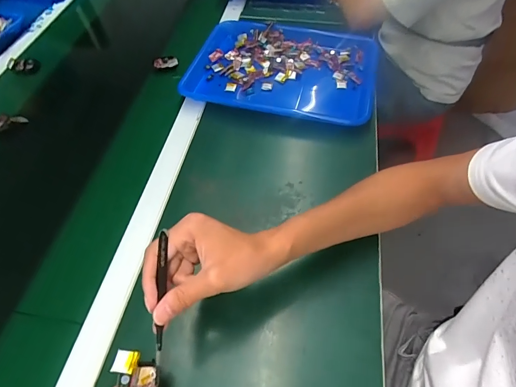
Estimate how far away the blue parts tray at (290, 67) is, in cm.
67.8
